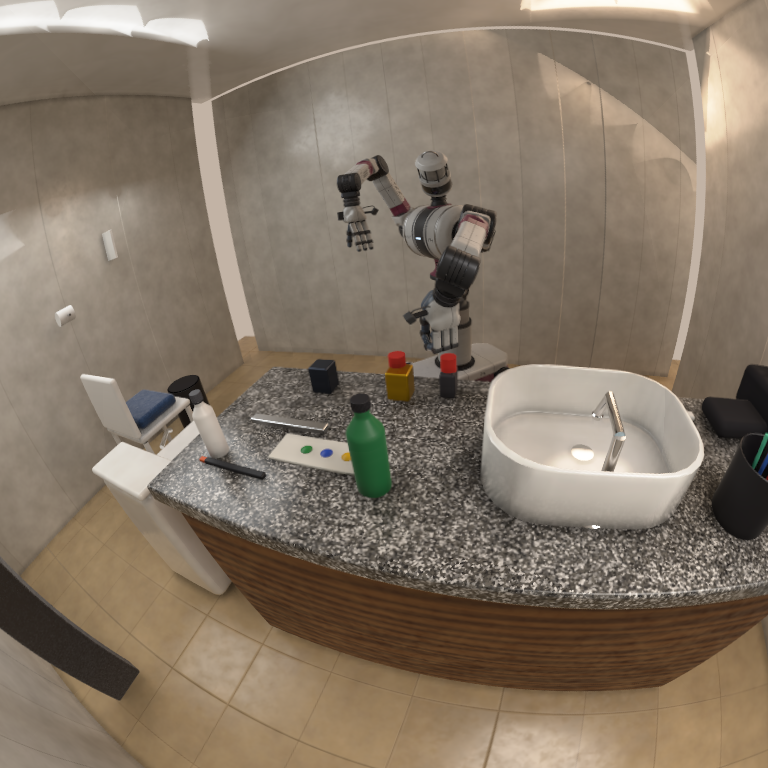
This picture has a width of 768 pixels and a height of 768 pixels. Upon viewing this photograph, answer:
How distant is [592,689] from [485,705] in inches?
14.21

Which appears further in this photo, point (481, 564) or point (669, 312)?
point (669, 312)

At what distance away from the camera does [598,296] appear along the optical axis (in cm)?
225.8

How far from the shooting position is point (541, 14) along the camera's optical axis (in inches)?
46.31

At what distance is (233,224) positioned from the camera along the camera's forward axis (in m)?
2.899

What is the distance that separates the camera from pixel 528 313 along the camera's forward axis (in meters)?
2.519

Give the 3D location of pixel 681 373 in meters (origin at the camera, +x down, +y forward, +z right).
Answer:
(-0.076, 1.956, 2.143)

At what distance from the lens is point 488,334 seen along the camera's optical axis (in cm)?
271.5

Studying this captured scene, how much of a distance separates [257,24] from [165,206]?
152.2 cm

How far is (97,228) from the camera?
5.470 feet

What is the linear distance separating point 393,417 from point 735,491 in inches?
29.74

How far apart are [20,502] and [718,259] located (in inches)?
173.71

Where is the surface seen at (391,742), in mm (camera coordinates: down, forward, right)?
(1147, 734, 24)

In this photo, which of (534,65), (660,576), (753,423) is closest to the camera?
(660,576)

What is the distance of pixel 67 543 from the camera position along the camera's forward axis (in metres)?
1.428

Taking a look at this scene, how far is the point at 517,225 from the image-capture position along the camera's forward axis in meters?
2.219

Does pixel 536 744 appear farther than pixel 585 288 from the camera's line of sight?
No

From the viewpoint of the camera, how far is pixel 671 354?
2226 mm

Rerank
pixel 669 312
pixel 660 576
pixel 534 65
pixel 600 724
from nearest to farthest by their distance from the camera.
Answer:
pixel 660 576
pixel 600 724
pixel 534 65
pixel 669 312

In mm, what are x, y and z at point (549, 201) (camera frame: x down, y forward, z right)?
(-1250, 2052, 1133)

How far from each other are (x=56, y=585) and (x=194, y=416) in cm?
180.9

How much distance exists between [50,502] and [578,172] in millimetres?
4060

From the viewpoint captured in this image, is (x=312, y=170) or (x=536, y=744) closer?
(x=536, y=744)
